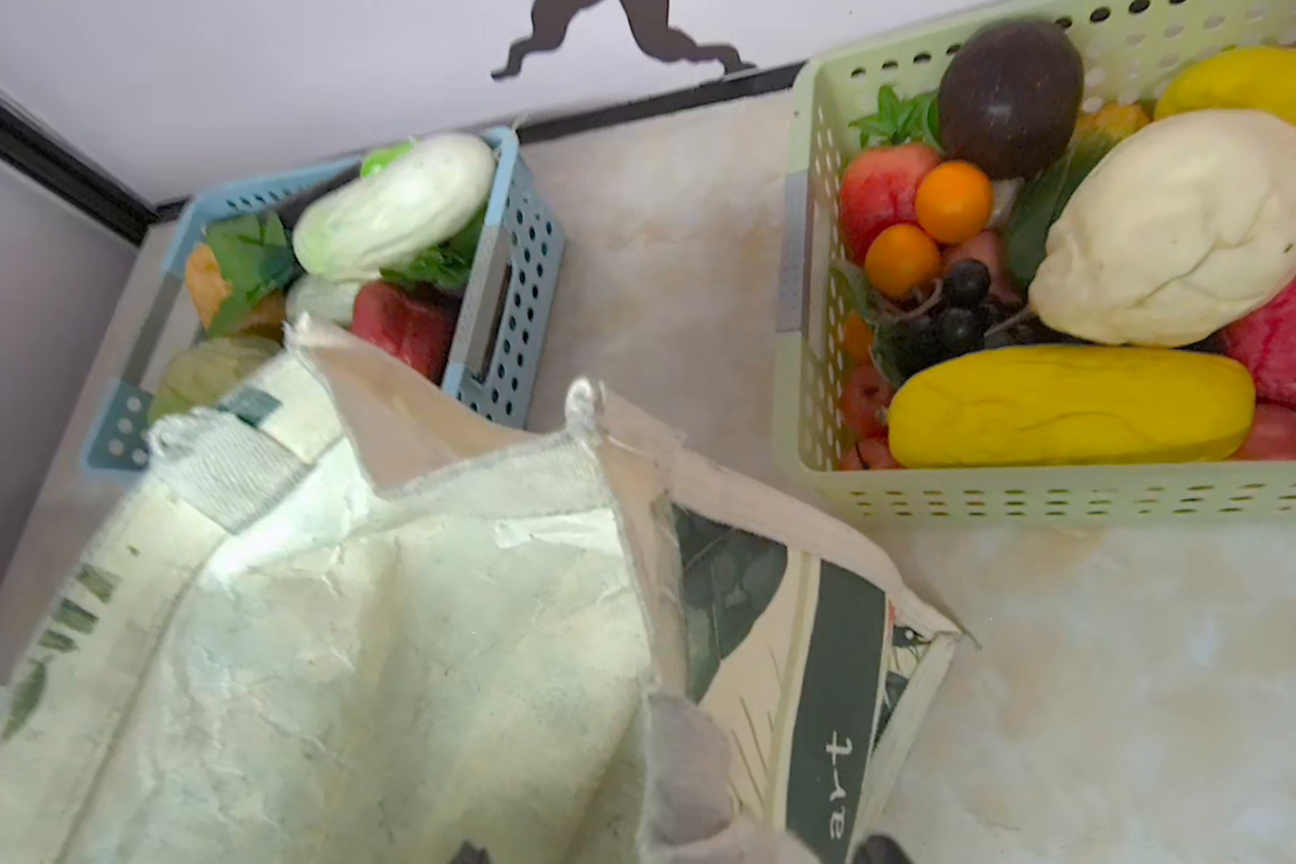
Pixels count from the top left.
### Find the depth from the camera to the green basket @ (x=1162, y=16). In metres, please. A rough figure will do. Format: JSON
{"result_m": 0.33}

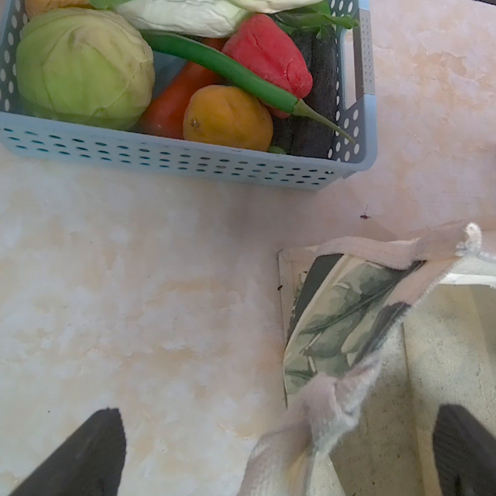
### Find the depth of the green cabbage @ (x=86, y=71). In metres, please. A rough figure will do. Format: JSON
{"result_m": 0.26}

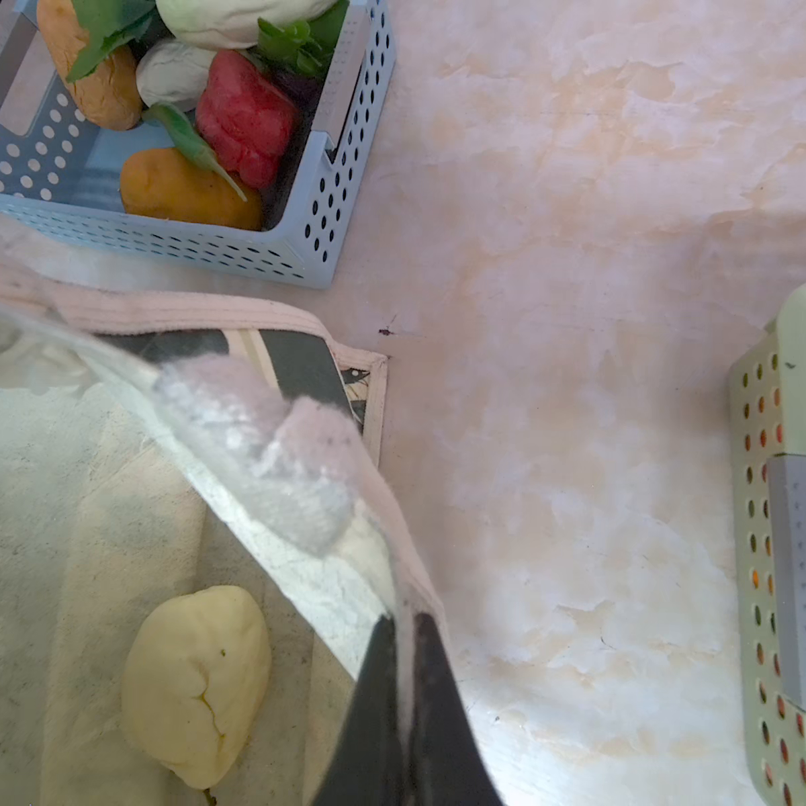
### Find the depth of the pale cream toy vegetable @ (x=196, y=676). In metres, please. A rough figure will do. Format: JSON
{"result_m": 0.21}

